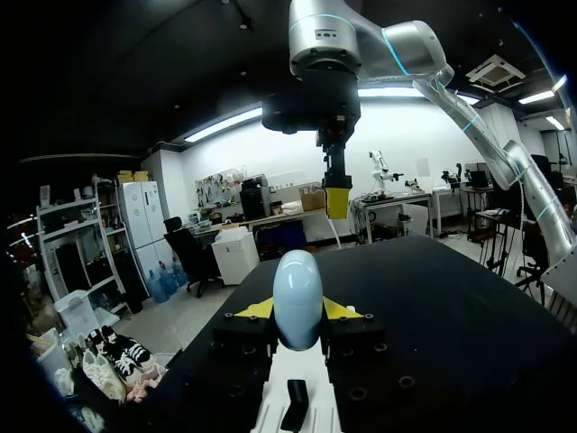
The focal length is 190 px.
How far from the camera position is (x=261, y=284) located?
0.55m

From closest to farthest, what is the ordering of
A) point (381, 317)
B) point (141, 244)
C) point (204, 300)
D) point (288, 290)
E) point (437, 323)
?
point (288, 290) < point (437, 323) < point (381, 317) < point (204, 300) < point (141, 244)

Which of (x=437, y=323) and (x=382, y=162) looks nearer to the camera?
(x=437, y=323)

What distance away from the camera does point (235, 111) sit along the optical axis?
2584 mm

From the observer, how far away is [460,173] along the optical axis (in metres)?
2.21

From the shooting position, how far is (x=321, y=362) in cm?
22.3

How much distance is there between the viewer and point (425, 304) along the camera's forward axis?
0.949ft

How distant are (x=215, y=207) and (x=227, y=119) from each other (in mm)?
1610

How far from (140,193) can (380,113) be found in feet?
14.28

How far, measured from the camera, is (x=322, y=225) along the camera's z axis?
10.530 feet

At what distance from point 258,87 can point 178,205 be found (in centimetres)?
263.0

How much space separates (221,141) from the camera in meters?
3.18

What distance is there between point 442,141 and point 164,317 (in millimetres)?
5085

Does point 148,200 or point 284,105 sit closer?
point 284,105

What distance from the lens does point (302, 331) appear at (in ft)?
0.28

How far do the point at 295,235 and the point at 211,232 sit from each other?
135.6cm

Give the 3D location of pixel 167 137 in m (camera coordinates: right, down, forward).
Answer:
(-2.639, -1.764, 2.741)

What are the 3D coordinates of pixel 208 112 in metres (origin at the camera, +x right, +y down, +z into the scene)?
(-1.621, -2.007, 2.590)

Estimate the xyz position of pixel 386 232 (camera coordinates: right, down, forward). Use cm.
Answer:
(130.6, 7.6, 273.9)

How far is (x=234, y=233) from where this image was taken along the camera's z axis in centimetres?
222.9

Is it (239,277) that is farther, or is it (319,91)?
(239,277)

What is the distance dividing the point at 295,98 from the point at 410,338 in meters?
0.36

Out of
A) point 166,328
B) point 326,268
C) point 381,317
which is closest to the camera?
point 381,317
